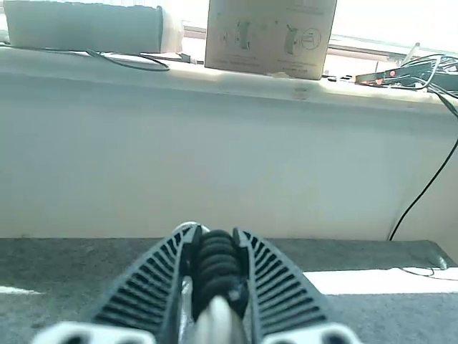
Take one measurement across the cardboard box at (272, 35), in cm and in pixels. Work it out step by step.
True span ≈ 7.4 cm
Opposite edges: (206, 30), (328, 40)
Span in the image = √((328 - 206)² + (40 - 30)²) = 122 px
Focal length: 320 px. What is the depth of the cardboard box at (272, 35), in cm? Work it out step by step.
Depth = focal length × true span / span in the image = 320 × 7.4 / 122 = 19.4 cm
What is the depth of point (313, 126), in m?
0.301
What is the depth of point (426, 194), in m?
0.362
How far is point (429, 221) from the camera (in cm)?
38.2
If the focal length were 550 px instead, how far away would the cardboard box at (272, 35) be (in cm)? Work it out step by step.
Depth = focal length × true span / span in the image = 550 × 7.4 / 122 = 33.4 cm
